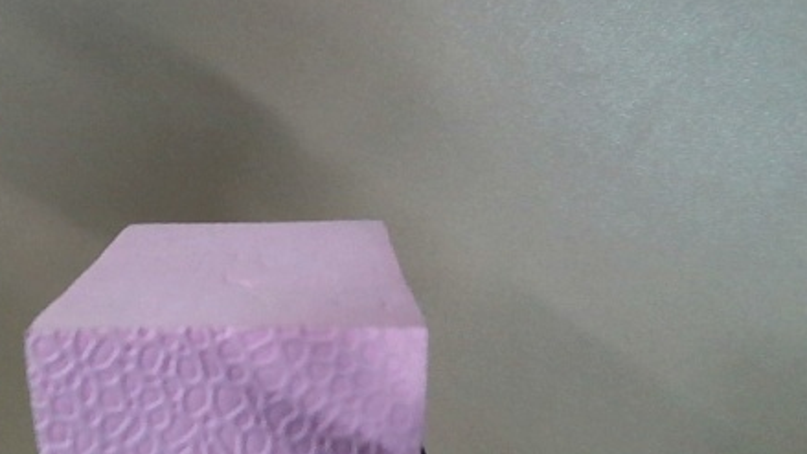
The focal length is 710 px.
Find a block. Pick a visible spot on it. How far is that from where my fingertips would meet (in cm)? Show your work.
Where the fingertips would meet: pixel (253, 423), depth ≈ 16.4 cm
Block: pixel (228, 374), depth ≈ 10.7 cm
Ahead = object depth - fingertip depth = 10.7 - 16.4 = -5.7 cm
Right of the fingertips ≈ 0.0 cm
Down from the fingertips ≈ -2.8 cm
Straight-line distance = √(ahead² + right² + down²) = √((-5.7)² + 0.0² + (-2.8)²) = 6.4 cm
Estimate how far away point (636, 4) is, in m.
0.242
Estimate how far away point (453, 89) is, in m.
0.257
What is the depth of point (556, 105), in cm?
25.3
